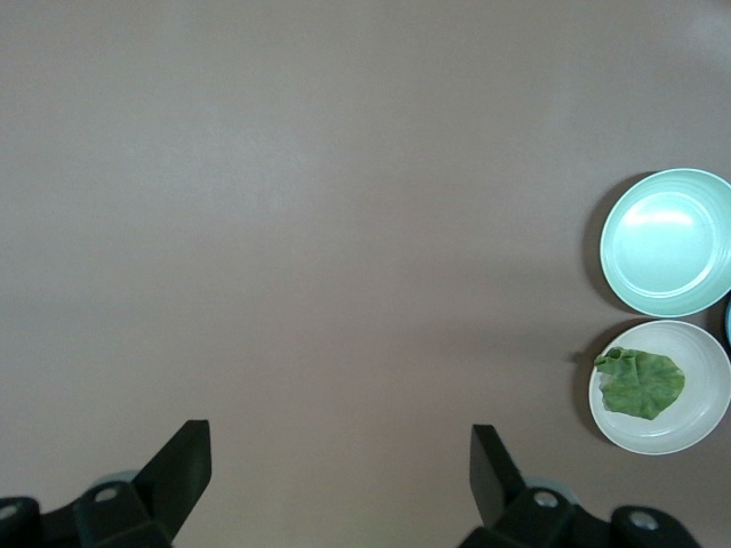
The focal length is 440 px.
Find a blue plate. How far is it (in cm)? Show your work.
Position in the image: (666, 234)
Endpoints: (665, 171), (665, 316)
Apparent span = 316 - 171 = 145 px
Real span: about 19.5 cm
Distance from the camera = focal length * real span / apparent span = 440 * 19.5 / 145 = 59.2 cm
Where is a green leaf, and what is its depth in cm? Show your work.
Position in the image: (643, 385)
Endpoints: (609, 377), (680, 393)
Apparent span = sqrt((680 - 609)^2 + (393 - 377)^2) = 73 px
Real span: about 10.5 cm
Distance from the camera = focal length * real span / apparent span = 440 * 10.5 / 73 = 63.3 cm
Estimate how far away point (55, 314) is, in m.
0.626
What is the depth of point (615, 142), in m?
0.582
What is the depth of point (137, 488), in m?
0.113
